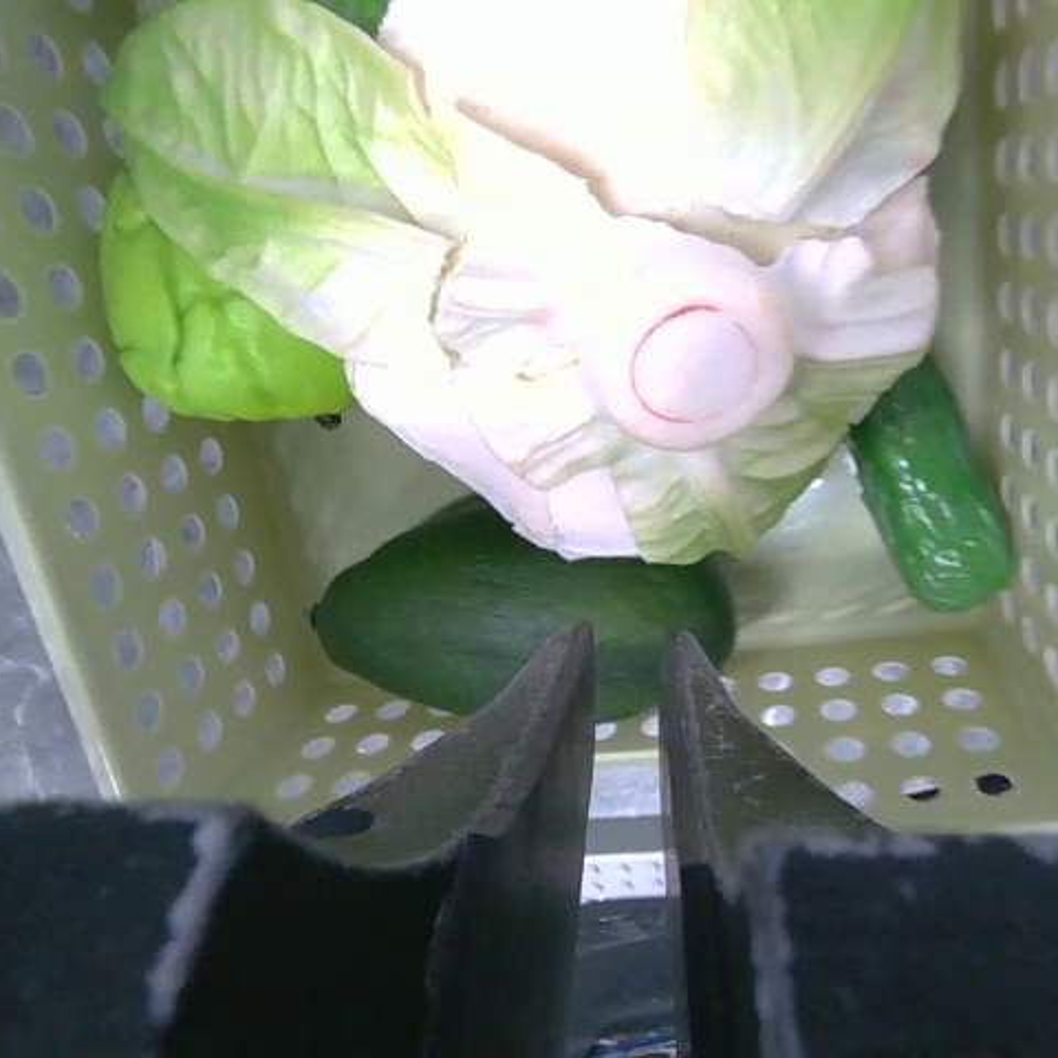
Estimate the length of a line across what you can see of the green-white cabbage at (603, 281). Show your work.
Physical size: about 12.3 cm
Edge pixels: (221, 281), (935, 281)
Size in the image = 935 - 221 = 714 px
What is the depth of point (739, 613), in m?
0.260
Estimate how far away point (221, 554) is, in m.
0.234
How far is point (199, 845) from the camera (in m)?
0.033
